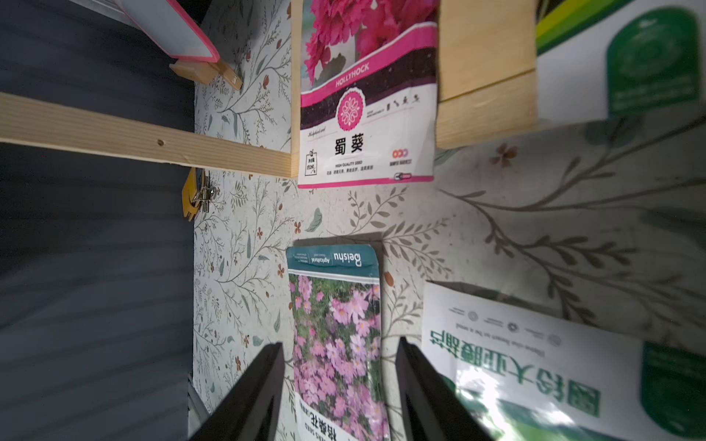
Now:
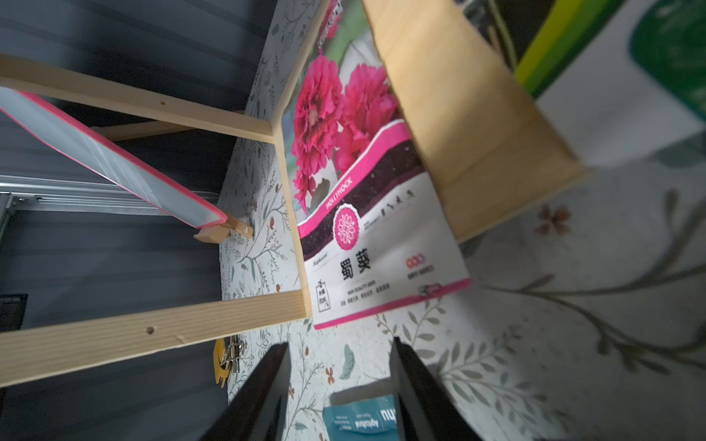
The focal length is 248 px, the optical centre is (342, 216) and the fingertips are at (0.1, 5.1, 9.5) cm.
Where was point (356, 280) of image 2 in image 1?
[345, 157]
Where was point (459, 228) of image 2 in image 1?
[441, 138]
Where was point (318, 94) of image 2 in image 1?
out of view
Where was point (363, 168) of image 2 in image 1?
[383, 59]
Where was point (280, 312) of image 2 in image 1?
[270, 167]
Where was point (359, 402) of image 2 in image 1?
[318, 246]
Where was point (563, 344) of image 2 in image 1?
[468, 234]
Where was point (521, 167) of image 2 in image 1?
[503, 106]
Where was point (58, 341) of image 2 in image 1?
[80, 124]
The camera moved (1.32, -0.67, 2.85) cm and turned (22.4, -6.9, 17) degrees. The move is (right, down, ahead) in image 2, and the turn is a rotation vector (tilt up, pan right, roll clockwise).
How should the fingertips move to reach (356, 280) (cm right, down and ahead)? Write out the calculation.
In image 1: (345, 157)
Lens distortion: small, but non-square pixels can throw off triangulation
Depth: about 13.6 cm
Right of the camera: about 0.8 cm
Down from the camera: about 3.3 cm
Offset = (right, down, depth) - fingertips = (0.8, 3.3, 13.6) - (0.1, 5.1, 9.5) = (0.7, -1.8, 4.1) cm
If I closed now, would that point be between the fingertips? no
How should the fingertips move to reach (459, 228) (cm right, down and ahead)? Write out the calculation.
In image 1: (441, 138)
Lens distortion: small, but non-square pixels can throw off triangulation
Depth: about 9.6 cm
Right of the camera = (x - centre x) * depth / focal length = (459 - 342) * 9.6 / 248 = 4.5 cm
Down from the camera = (y - centre y) * depth / focal length = (228 - 216) * 9.6 / 248 = 0.5 cm
Offset = (right, down, depth) - fingertips = (4.5, 0.5, 9.6) - (0.1, 5.1, 9.5) = (4.4, -4.6, 0.1) cm
If I closed now, would that point be between the fingertips? no
